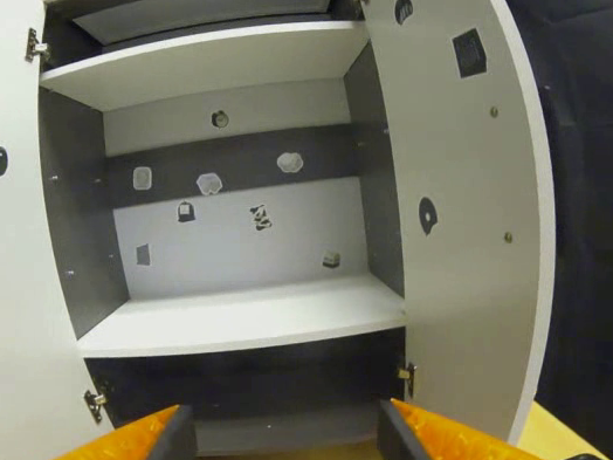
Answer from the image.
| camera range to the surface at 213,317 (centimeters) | 57.4 |
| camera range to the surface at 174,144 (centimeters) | 70.1 |
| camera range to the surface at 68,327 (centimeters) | 46.0 |
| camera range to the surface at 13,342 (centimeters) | 33.1 |
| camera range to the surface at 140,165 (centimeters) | 69.6 |
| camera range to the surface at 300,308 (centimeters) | 57.9 |
